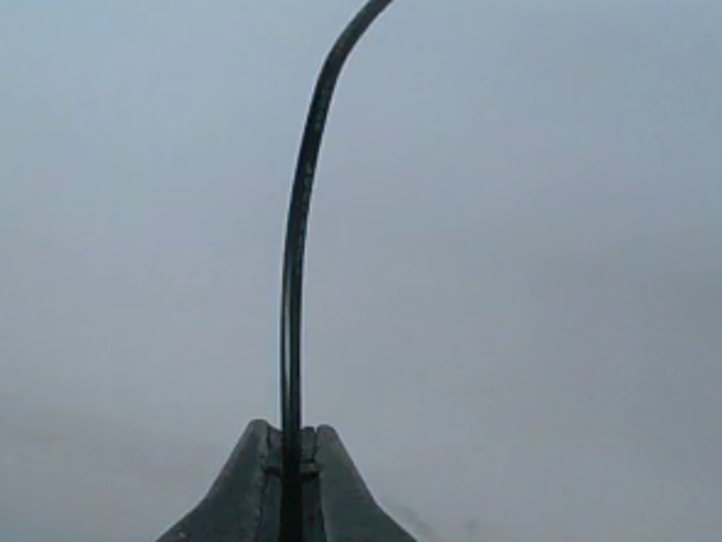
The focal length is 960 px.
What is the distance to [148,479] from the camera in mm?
655

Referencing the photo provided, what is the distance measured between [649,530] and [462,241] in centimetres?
21.5

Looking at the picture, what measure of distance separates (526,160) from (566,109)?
0.102 feet

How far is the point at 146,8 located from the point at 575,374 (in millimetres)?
285

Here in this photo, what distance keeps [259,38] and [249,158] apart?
0.07m

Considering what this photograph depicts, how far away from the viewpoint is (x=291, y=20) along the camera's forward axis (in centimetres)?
44.1

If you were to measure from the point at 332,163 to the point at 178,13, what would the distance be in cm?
10.3

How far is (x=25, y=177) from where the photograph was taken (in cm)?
53.7

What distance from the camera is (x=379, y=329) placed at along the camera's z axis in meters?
0.53

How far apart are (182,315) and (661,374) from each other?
0.27 meters

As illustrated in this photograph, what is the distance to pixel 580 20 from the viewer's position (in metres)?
0.41

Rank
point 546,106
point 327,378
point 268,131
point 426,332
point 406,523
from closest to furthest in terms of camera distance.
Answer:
1. point 546,106
2. point 268,131
3. point 426,332
4. point 327,378
5. point 406,523

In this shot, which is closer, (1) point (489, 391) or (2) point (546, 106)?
(2) point (546, 106)

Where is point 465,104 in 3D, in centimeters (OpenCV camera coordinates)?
(4.7, -7.5, 44.1)

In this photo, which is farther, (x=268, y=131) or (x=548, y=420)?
(x=548, y=420)

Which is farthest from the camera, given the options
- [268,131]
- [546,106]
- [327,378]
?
[327,378]

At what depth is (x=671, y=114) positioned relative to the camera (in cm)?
41.9

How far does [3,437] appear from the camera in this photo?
0.68 metres

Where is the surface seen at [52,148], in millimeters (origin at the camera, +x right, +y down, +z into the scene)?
(-170, -67, 519)

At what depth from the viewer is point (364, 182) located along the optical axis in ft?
1.57

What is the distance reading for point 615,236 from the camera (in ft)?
1.50

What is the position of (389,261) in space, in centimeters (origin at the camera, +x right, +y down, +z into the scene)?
(1.4, -0.5, 50.1)

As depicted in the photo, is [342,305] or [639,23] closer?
[639,23]
